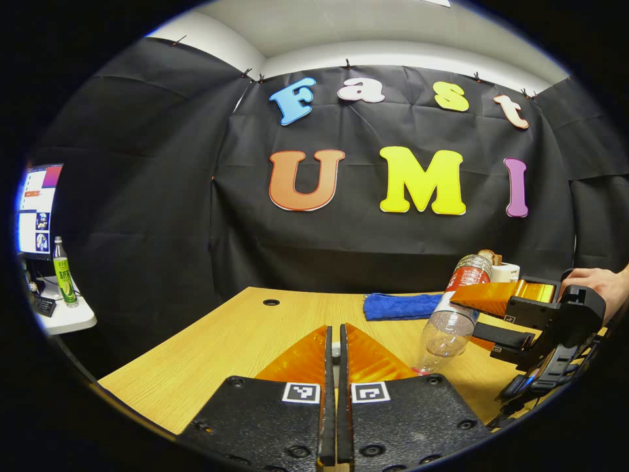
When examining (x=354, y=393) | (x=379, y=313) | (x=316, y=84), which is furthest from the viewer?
(x=316, y=84)

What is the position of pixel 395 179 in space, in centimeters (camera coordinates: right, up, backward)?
(28.2, 23.1, -67.0)

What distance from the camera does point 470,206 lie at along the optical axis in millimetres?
591

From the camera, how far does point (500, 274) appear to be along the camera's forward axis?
1.346 ft

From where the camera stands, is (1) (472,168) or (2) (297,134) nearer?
(1) (472,168)

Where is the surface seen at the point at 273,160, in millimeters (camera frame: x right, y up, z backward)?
(-174, 348, -785)

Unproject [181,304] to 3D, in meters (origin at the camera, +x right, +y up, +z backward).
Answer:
(-0.510, -0.284, -0.623)

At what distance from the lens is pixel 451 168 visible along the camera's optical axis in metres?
0.608

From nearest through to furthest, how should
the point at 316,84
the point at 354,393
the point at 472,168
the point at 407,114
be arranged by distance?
the point at 354,393, the point at 472,168, the point at 407,114, the point at 316,84

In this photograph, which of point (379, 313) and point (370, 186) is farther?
point (370, 186)

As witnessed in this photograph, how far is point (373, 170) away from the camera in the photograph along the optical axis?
27.31 inches

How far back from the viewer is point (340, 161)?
732mm

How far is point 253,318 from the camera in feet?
1.535

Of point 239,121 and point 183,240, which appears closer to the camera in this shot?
point 183,240

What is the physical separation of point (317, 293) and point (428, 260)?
409 mm

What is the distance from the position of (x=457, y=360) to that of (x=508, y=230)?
64.5 centimetres

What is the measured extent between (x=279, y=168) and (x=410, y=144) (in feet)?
1.707

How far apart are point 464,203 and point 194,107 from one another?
47.18 inches

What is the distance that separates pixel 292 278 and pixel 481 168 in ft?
2.884

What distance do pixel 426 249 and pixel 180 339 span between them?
0.765 m

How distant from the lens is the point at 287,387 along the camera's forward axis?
0.065 metres

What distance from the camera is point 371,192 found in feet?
2.268

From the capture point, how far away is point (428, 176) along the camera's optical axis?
0.635 metres
